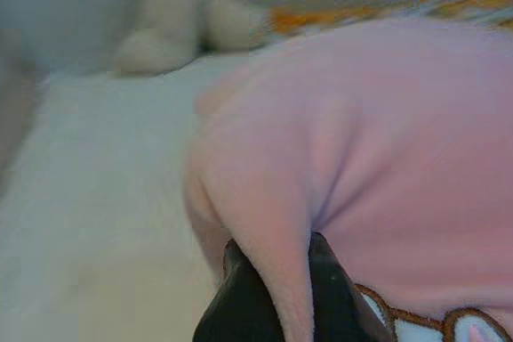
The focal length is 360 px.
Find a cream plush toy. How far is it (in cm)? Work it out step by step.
Position in the image: (171, 31)
Edges: (127, 37), (266, 37)
Apparent size = 266 - 127 = 139 px
True size ≈ 38.1 cm
Depth = focal length * true size / apparent size = 360 * 38.1 / 139 = 98.7 cm
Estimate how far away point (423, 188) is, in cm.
11.4
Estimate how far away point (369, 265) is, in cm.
10.5
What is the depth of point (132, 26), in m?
0.93
